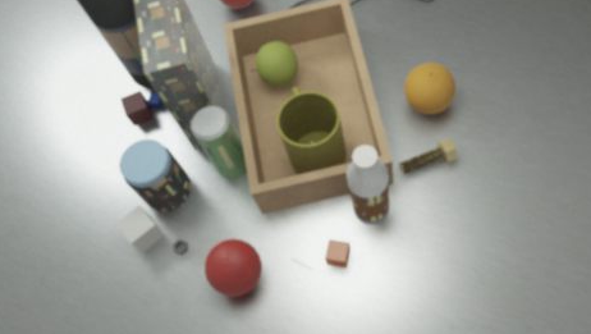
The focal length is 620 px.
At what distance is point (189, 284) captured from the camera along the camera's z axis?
2.928 ft

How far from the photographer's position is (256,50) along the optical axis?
1.044 meters

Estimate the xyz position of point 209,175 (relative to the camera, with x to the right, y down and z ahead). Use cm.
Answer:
(-13.3, 1.4, 96.6)

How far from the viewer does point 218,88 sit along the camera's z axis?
1.007m

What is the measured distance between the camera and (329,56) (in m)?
1.025

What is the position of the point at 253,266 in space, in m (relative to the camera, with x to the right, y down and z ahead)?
(-0.056, 0.134, 0.830)

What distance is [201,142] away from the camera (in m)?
0.856

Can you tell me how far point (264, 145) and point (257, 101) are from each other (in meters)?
0.081

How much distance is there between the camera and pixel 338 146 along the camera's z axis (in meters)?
0.871

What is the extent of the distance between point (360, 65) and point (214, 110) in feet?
0.749

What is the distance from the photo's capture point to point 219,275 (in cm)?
82.0

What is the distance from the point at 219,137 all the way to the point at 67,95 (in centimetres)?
37.7

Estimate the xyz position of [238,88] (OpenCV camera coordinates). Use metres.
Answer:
(-0.085, -0.116, 0.937)

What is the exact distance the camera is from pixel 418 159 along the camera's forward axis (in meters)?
0.896

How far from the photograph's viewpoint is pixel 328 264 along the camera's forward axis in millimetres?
866

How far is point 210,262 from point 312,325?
16.3cm
